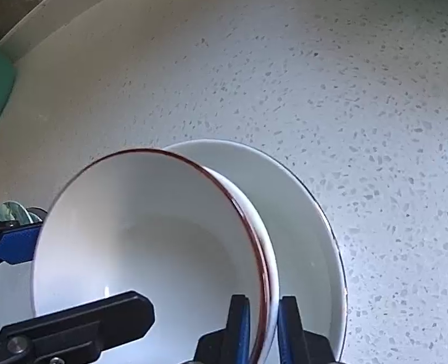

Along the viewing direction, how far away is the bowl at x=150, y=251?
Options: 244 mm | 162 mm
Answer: 162 mm
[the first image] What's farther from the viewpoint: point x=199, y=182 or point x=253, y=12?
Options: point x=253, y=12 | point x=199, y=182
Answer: point x=253, y=12
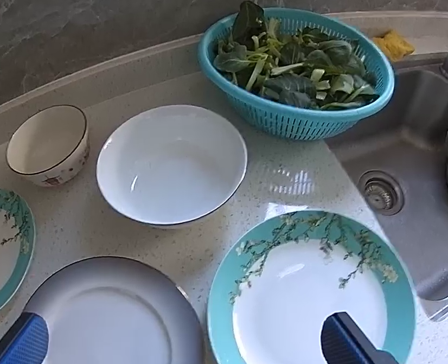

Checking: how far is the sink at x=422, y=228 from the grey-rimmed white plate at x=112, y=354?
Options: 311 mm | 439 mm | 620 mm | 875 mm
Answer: 620 mm
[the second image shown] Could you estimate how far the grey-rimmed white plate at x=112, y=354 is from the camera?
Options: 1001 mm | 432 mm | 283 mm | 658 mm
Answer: 283 mm
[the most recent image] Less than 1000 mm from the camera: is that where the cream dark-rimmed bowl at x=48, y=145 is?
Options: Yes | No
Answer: Yes
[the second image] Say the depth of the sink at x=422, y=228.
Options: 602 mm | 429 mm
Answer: 602 mm
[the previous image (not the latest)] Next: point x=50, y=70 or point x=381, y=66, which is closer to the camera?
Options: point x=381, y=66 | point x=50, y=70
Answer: point x=381, y=66
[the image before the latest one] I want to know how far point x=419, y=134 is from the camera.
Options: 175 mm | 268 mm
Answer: 175 mm
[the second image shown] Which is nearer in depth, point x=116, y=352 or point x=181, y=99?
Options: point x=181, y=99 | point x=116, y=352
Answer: point x=116, y=352
